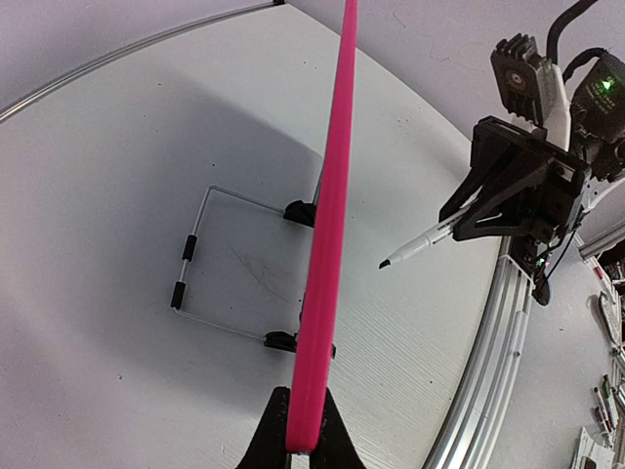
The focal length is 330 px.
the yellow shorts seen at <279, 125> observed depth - no yellow shorts in view
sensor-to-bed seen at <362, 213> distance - bed not visible
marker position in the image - <425, 239>
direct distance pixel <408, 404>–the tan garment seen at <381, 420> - not visible
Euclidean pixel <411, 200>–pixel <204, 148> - 32.1 cm
